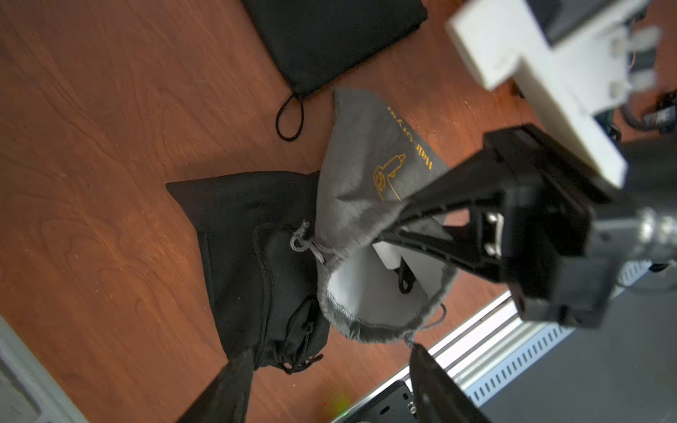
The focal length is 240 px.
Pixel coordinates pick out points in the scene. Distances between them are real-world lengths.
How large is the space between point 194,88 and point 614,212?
353 mm

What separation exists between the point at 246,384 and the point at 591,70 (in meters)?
0.17

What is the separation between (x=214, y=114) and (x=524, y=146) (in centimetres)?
29.7

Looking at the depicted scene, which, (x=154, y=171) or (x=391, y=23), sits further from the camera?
(x=391, y=23)

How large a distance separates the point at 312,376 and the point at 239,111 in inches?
13.19

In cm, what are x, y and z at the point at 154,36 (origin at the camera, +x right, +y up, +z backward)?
(-19.8, 18.9, -26.4)

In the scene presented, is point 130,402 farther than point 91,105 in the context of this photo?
Yes

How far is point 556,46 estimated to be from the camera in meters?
0.09

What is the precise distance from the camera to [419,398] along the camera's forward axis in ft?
0.27

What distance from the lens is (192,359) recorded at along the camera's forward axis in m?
0.29

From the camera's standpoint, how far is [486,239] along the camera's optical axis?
141 millimetres

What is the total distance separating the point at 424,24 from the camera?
12.53 inches

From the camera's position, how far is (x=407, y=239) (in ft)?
0.55

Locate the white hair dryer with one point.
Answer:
(388, 256)

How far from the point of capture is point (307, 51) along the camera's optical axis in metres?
0.28

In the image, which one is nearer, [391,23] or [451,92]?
[391,23]

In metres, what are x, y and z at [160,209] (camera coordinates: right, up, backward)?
(-0.201, 0.010, -0.276)

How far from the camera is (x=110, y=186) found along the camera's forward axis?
266 mm
